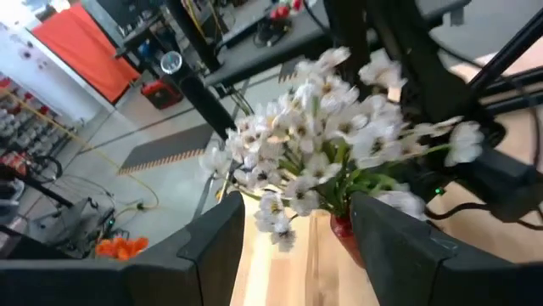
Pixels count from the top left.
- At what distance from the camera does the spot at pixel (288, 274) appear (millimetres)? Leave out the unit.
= 481
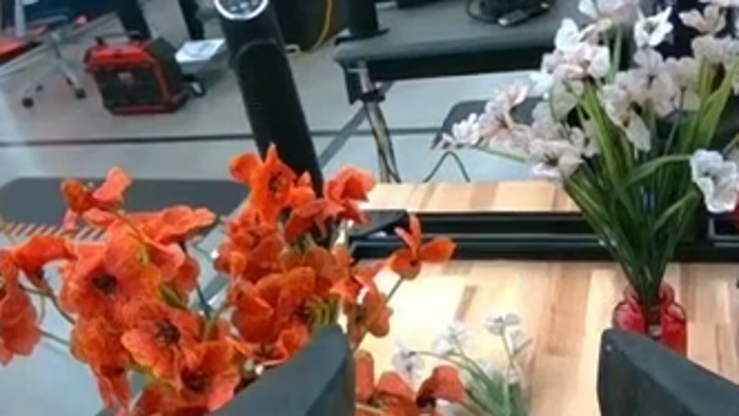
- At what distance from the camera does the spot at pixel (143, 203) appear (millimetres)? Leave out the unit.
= 3050
